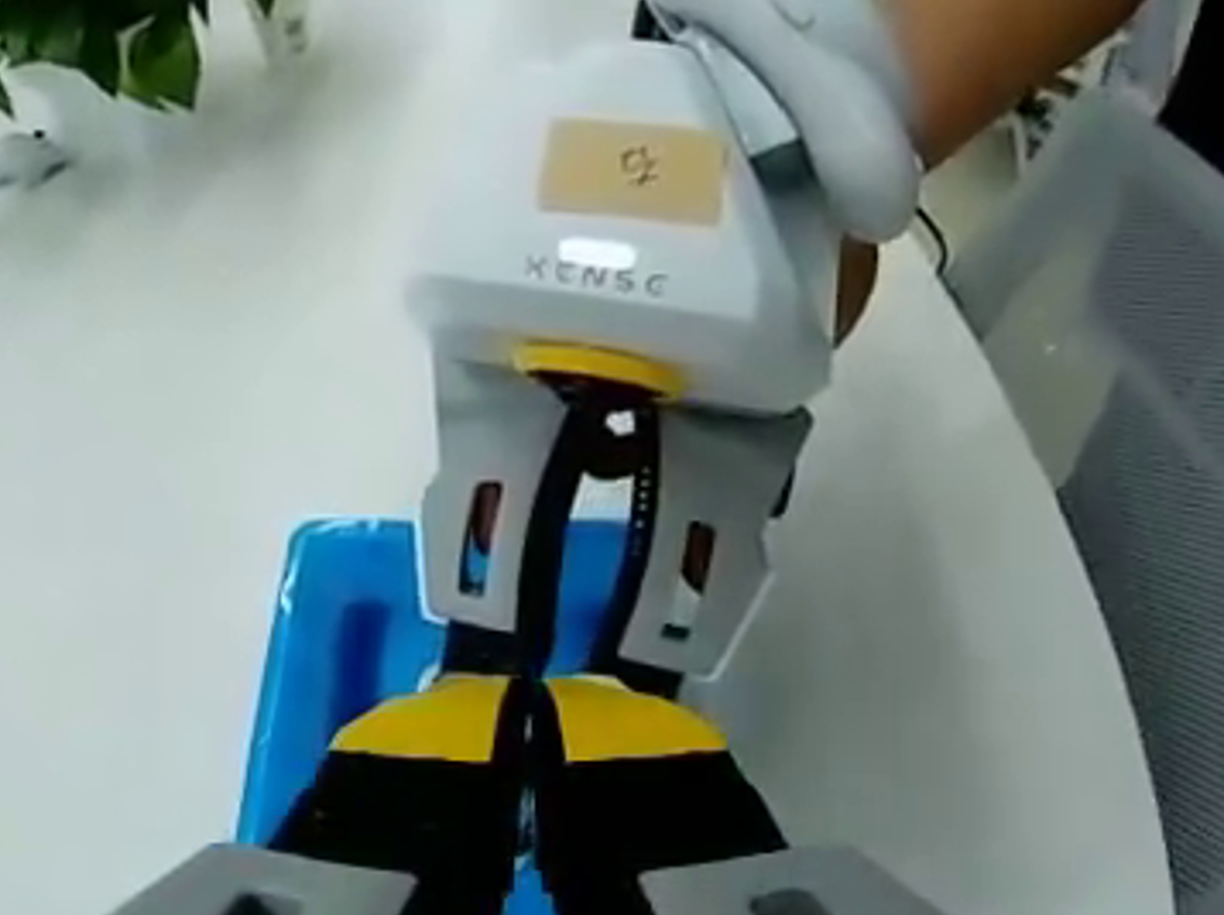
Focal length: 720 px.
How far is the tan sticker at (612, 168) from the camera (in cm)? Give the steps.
Real size ≈ 2.5 cm
Endpoints: (546, 161), (726, 180)
Apparent size = √((726 − 546)² + (180 − 161)²) = 181 px
Depth = focal length × real size / apparent size = 720 × 2.5 / 181 = 9.9 cm
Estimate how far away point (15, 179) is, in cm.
56.7
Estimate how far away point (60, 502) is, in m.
0.31
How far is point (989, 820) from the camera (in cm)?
18.3
